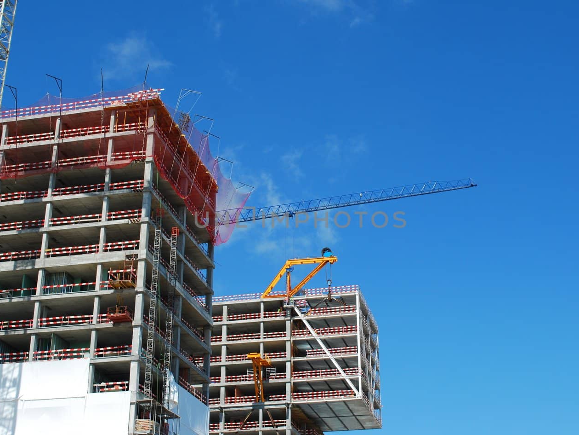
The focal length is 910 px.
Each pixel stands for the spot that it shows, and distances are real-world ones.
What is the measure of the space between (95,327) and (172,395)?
8.73 metres

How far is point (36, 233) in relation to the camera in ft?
253

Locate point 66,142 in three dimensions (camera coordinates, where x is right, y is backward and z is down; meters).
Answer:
(-19.55, -79.82, -6.52)

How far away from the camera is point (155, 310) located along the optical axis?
72360mm

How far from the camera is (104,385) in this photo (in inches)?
2747

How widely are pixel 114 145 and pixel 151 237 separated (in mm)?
8763

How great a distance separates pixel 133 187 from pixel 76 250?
7.25 m

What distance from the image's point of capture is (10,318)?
7805 centimetres

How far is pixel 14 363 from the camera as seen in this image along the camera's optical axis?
7103cm

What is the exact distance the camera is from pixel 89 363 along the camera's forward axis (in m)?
70.2

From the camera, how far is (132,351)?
230 feet

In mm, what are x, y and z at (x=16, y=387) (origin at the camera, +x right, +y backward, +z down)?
(-21083, -70338, 13079)

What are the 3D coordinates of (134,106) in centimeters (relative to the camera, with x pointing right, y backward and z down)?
(-1349, -7914, -966)

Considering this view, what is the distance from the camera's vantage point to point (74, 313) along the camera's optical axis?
7706cm

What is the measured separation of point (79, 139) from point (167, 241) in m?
11.8

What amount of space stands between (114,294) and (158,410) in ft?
32.3

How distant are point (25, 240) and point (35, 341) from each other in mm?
10519

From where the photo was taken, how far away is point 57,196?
78390 millimetres
